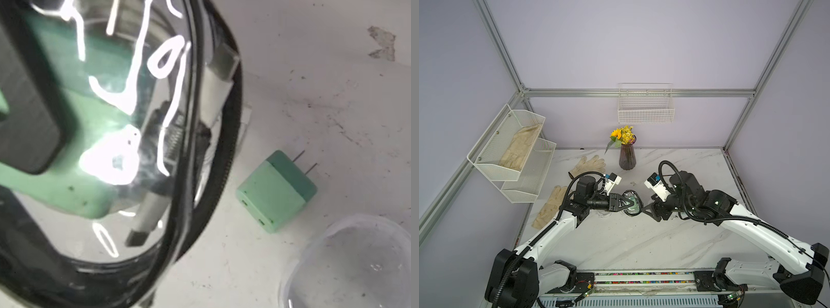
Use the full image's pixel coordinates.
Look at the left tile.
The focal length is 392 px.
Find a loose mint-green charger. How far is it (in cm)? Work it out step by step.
Position in the image: (275, 193)
Edge pixels: (252, 215), (299, 168)
Apparent size = √((299 − 252)² + (215 − 168)²) = 66 px
Physical size ≈ 4.8 cm
Depth = focal length × physical size / apparent size = 392 × 4.8 / 66 = 28.5 cm
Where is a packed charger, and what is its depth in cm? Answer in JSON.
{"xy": [83, 171], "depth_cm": 10.2}
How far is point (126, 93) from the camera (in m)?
0.097
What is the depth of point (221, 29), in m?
0.096
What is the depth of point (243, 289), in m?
0.298
